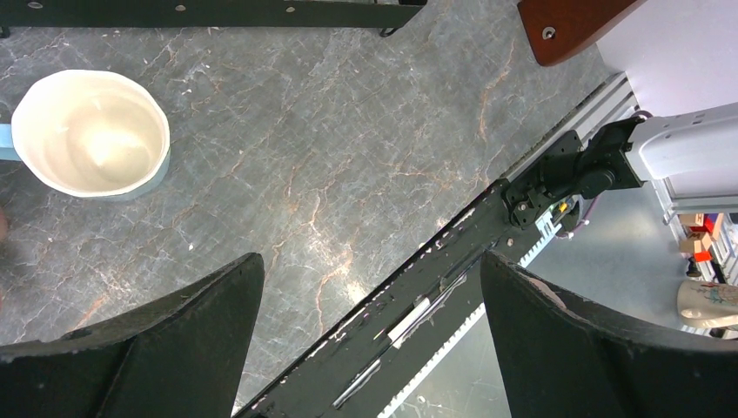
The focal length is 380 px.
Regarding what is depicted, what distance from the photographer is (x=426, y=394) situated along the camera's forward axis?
47.2 centimetres

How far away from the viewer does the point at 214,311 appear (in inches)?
4.05

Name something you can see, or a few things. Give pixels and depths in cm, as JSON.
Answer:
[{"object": "cup", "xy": [90, 131], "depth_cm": 31.0}]

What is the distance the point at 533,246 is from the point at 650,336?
0.541 metres

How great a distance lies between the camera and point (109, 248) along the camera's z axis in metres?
0.330

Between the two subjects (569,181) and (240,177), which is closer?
(240,177)

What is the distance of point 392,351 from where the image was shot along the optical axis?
0.451 metres

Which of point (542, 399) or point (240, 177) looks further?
point (240, 177)

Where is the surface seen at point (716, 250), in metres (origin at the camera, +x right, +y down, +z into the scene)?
(0.752, 0.088, 0.820)

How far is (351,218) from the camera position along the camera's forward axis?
43.8 centimetres

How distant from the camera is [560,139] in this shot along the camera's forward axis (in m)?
0.601

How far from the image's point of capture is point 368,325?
17.37 inches

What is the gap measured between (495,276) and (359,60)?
386 mm

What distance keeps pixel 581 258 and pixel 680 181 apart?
1.050ft

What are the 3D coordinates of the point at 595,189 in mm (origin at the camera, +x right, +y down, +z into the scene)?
(287, -27, 486)

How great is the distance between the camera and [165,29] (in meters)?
0.358

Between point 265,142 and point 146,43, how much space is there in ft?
0.453

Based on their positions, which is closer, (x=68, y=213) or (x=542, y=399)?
(x=542, y=399)
